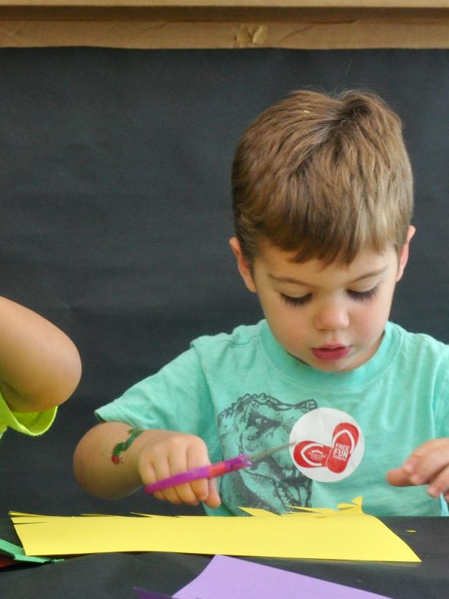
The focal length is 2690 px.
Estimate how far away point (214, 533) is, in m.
1.908
